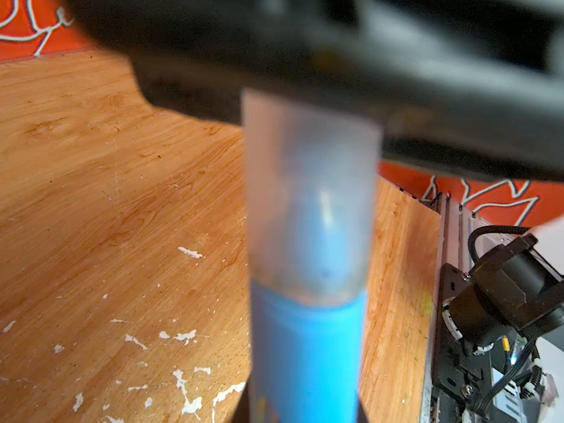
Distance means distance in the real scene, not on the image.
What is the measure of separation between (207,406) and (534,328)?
0.33 meters

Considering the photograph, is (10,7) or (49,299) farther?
(10,7)

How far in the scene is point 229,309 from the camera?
33.7cm

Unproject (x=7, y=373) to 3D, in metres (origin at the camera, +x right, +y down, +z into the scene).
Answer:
(-0.206, 0.113, 0.249)

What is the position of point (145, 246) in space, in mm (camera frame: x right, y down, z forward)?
(-150, 35, 352)

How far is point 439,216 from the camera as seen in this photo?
1.933 feet

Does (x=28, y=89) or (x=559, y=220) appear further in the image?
(x=28, y=89)

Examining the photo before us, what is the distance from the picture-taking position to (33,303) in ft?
0.93

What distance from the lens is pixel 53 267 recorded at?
12.11 inches

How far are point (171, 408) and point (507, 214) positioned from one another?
68.3 centimetres

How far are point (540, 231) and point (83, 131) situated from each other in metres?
0.57

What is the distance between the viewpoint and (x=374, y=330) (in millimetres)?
379

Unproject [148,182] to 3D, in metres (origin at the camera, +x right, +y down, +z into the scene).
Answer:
(-0.174, -0.037, 0.414)

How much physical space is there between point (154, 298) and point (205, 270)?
5.9 centimetres

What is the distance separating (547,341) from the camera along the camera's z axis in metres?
0.46

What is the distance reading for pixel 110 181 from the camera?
39.4 cm

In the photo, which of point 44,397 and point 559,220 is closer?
point 44,397

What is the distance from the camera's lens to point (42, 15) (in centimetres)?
51.0

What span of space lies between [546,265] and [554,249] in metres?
0.02

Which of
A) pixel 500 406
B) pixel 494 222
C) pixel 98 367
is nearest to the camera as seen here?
pixel 98 367

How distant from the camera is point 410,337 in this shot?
0.39 m

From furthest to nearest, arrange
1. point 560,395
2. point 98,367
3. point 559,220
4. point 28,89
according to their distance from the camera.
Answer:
1. point 28,89
2. point 560,395
3. point 559,220
4. point 98,367

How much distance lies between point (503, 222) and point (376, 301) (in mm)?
425
